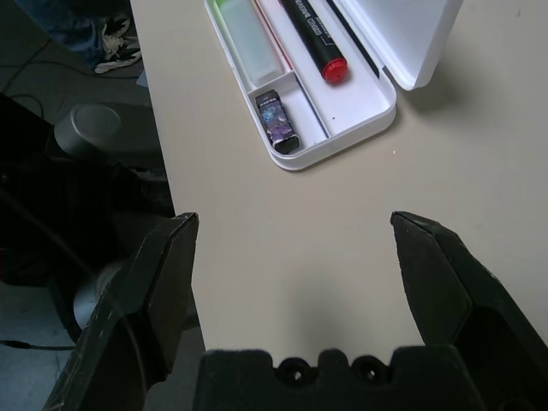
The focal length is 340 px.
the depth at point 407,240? 10.8 cm
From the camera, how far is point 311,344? 18.2 cm
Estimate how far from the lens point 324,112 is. 22.6 cm
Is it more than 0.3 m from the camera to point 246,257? no
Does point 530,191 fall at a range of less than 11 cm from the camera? no
